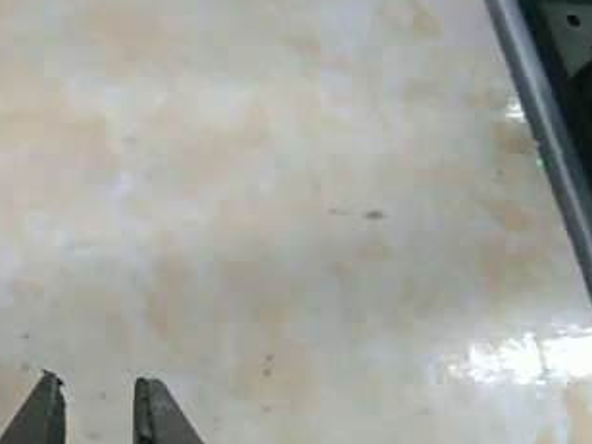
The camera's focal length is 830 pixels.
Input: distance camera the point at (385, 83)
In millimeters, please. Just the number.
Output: 362
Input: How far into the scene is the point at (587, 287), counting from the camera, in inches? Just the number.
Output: 14.0
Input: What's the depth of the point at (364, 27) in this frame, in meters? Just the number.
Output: 0.371
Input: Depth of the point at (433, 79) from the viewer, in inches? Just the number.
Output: 14.7
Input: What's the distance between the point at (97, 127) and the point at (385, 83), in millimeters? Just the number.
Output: 127
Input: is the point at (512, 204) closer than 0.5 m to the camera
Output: yes
